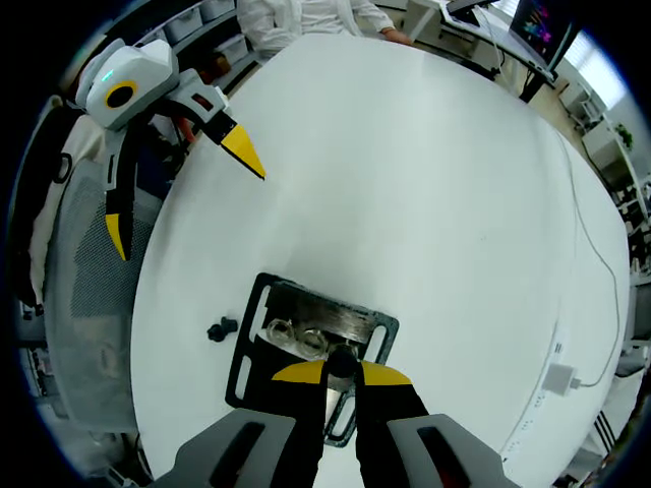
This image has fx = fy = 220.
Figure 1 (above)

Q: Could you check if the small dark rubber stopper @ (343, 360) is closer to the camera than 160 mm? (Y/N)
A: Y.
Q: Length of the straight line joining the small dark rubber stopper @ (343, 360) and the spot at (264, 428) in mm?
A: 71 mm.
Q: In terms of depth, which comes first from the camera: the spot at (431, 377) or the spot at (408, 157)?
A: The spot at (431, 377).
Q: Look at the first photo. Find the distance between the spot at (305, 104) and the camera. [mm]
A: 229 mm.
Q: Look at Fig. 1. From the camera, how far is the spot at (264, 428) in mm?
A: 48 mm.
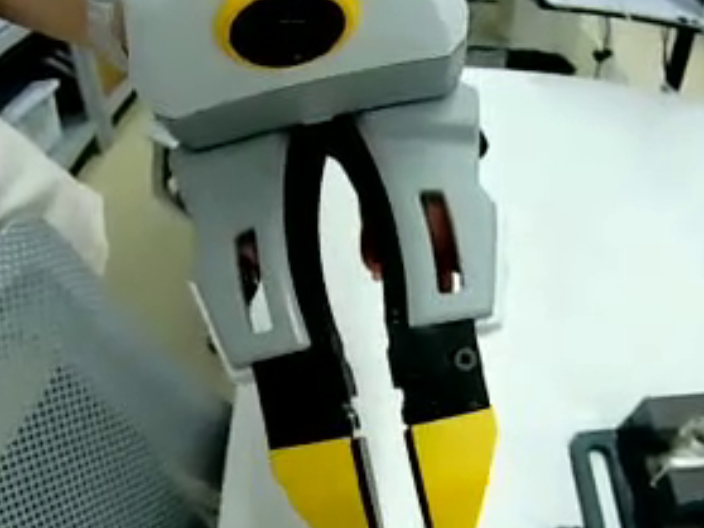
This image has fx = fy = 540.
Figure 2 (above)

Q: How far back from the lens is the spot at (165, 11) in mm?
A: 86 mm.
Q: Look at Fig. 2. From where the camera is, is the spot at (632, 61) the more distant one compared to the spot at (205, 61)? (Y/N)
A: Y.
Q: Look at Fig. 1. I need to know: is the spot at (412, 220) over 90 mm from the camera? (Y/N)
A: Y.
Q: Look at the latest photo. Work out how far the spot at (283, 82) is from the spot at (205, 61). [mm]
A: 19 mm.
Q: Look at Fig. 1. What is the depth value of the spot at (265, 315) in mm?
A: 177 mm.
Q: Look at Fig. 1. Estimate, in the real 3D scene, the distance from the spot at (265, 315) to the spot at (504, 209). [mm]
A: 287 mm.
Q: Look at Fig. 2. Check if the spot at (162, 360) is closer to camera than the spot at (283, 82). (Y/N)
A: N.
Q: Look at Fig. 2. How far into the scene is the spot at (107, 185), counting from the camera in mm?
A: 1817 mm.
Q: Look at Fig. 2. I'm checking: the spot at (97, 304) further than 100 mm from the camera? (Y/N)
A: Y.
